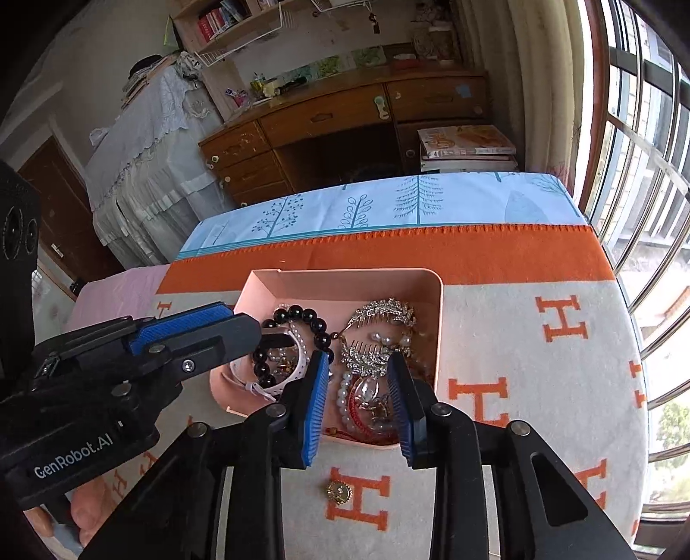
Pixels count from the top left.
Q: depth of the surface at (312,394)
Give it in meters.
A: The depth is 0.089 meters.
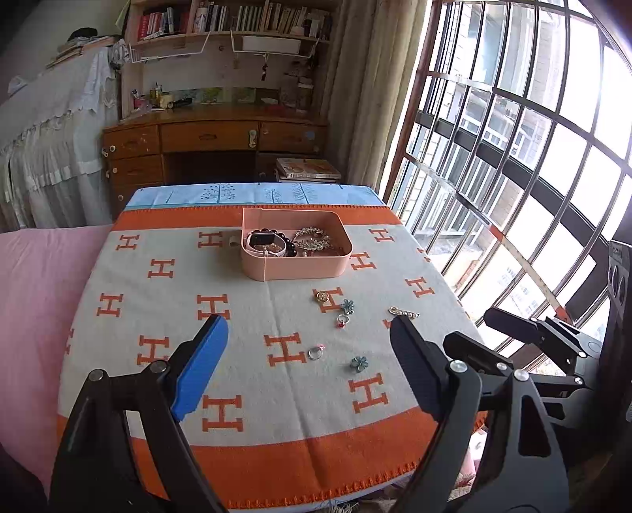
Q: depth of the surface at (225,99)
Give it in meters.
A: The depth is 1.353 meters.
